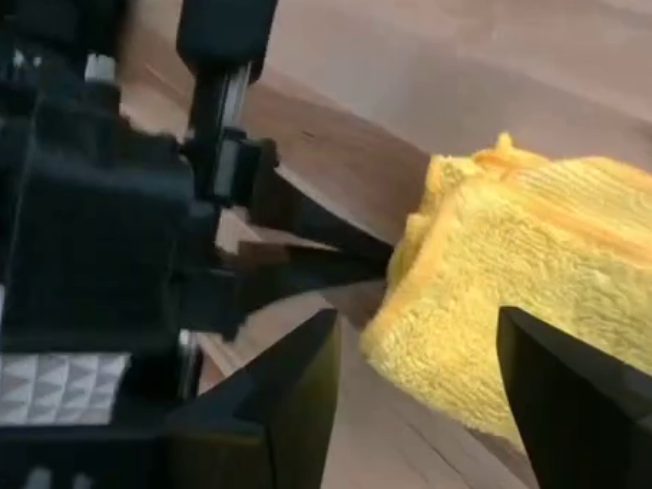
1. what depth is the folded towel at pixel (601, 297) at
13.8 centimetres
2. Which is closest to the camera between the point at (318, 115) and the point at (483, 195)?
The point at (483, 195)
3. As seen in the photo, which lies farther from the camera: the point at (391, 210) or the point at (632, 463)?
The point at (391, 210)
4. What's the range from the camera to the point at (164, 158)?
13.7 centimetres
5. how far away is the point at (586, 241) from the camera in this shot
13.9 centimetres
